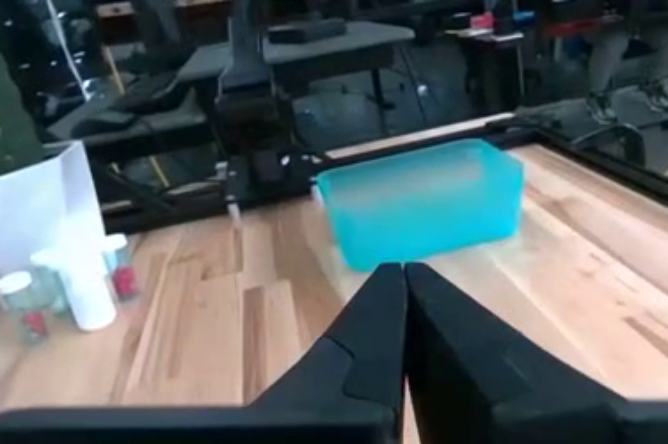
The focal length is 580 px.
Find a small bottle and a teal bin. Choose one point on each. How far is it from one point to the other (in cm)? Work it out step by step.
Small bottle: at (116, 247), depth: about 52.6 cm
Teal bin: at (423, 203), depth: about 50.7 cm
Gap in the image plane: about 28.3 cm
Depth gap = 52.6 - 50.7 = 1.9 cm
Straight-line distance = sqrt(gap in the image plane^2 + depth gap^2) = sqrt(28.3^2 + 1.9^2) = 28.4 cm
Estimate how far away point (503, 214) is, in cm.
52.0
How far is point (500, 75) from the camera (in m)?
2.919
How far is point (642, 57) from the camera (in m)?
3.110
